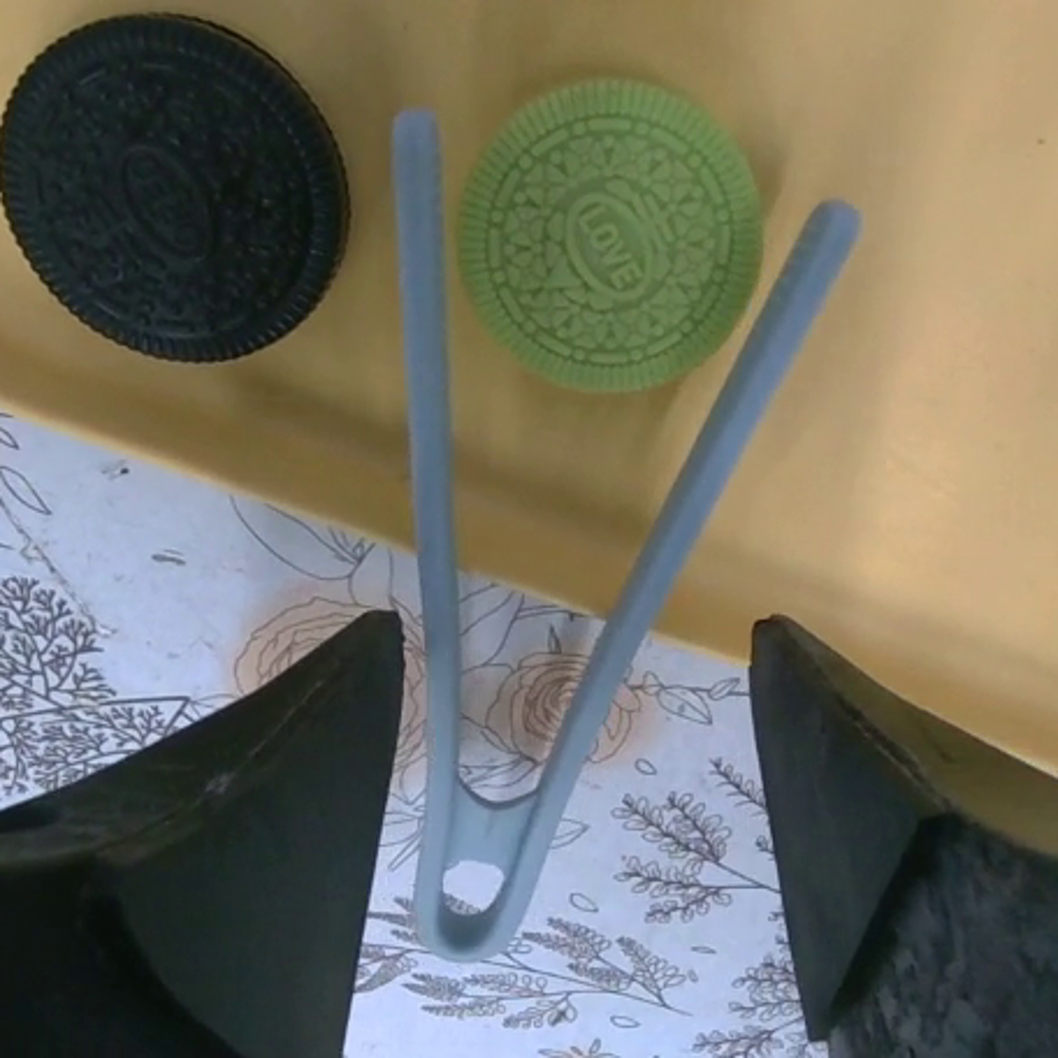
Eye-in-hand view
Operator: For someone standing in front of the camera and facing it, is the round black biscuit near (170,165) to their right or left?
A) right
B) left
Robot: A)
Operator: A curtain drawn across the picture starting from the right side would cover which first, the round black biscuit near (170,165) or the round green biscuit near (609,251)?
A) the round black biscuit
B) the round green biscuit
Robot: B)
